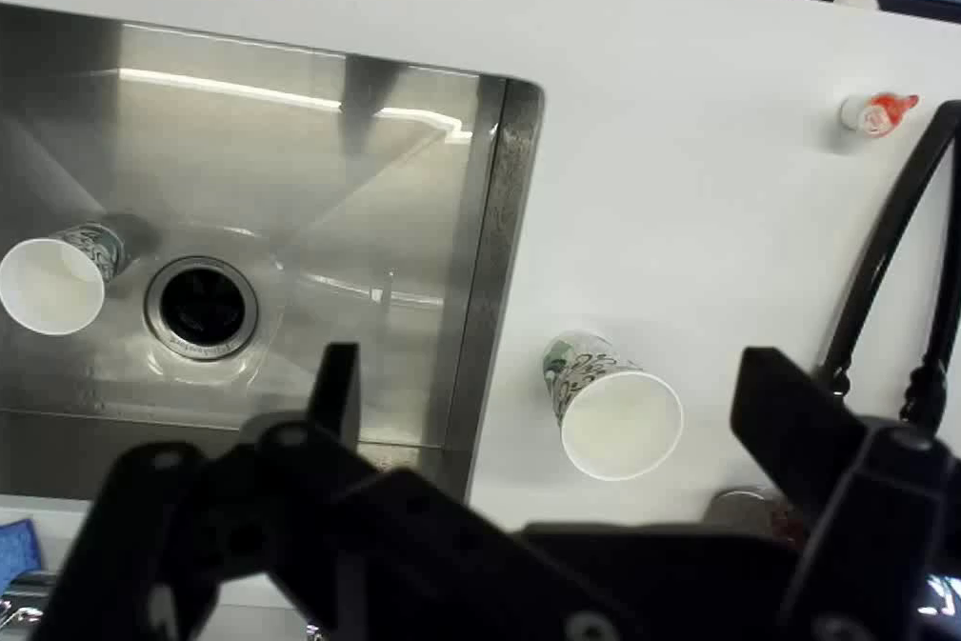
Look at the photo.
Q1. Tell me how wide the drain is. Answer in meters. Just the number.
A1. 0.114

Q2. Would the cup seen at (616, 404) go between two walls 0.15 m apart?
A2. Yes

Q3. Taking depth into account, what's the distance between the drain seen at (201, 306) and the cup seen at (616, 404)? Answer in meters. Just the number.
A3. 0.441

